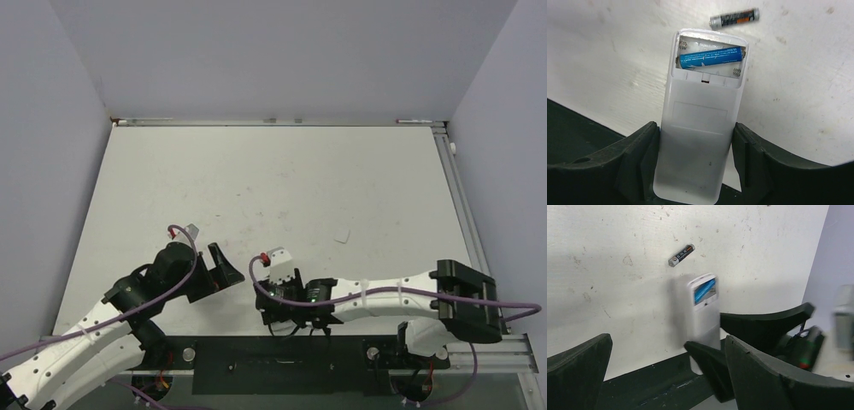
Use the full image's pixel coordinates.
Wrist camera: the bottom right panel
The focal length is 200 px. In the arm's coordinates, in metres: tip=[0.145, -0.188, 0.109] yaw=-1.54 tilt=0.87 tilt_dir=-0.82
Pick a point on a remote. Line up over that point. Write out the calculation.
Remote: at (705, 318)
Going straight down, the gripper lands at: (610, 306)
Gap right in the image ≈ 0.093 m
Gap up in the image ≈ -0.021 m
Image right, in the arm's axes = (cos(yaw), sin(yaw)) = (cos(-1.54), sin(-1.54)) = (0.031, -1.000)
Image up, in the arm's axes = (-sin(yaw), cos(yaw)) = (1.000, 0.031)
Move = gap right × image right + gap up × image up = 0.093 × (0.031, -1.000) + (-0.021) × (1.000, 0.031) = (-0.018, -0.094) m
New position = tip + move = (0.145, -0.188) + (-0.018, -0.094) = (0.127, -0.282) m
Length of the move = √((-0.018)² + (-0.094)²) = 0.096 m
Lined up before moving (within 0.02 m)? 0.096 ≥ 0.02, so no
